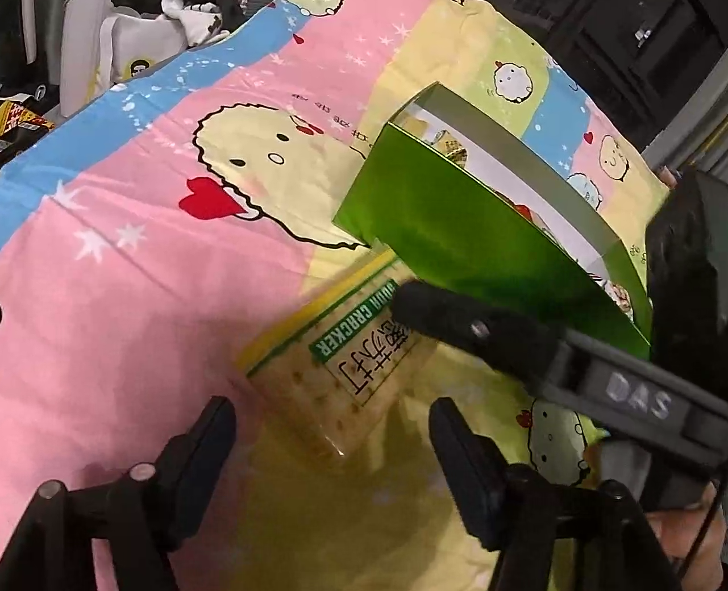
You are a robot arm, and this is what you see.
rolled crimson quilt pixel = not in this picture
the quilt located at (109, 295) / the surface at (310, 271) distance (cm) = 9.4
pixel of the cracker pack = (337, 363)
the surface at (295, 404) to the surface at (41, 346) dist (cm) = 9.2
